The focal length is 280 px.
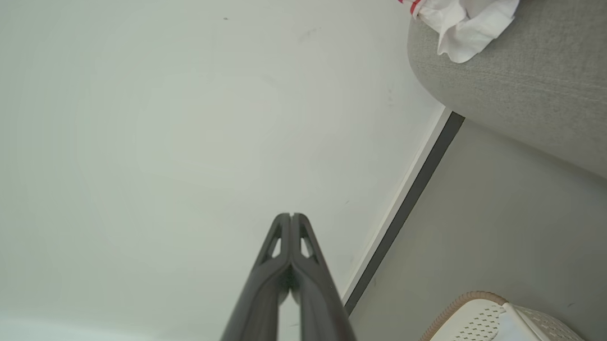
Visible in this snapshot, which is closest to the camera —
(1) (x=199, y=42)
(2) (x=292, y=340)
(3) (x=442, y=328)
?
(3) (x=442, y=328)

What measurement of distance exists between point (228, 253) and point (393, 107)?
0.600 metres

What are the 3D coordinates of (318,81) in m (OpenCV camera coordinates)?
(0.032, -0.193, 0.628)

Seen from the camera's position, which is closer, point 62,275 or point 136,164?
point 136,164

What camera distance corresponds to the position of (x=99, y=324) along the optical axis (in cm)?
85.5

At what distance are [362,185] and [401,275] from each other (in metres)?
0.291

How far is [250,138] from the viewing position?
2.168 ft

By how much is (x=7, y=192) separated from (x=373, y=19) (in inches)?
37.38

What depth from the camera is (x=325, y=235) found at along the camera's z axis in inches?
31.65

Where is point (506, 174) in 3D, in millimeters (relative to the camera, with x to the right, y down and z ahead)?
(407, 7, 556)

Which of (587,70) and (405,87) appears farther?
(405,87)

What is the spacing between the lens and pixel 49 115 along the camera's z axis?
58.1 centimetres

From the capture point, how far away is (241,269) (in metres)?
0.823

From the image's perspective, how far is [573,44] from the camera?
175 mm

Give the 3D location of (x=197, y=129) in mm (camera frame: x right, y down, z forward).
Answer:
(-243, -94, 638)

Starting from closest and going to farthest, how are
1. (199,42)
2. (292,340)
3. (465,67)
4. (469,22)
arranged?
1. (469,22)
2. (465,67)
3. (199,42)
4. (292,340)

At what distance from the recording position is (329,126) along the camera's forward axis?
2.204 ft

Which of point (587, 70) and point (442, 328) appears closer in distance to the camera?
point (587, 70)

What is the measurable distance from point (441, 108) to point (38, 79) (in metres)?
0.885

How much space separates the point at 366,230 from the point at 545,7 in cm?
68.7

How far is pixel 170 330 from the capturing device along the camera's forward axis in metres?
0.904

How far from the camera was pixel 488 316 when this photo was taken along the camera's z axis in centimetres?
41.8

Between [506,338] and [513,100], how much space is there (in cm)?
40.4
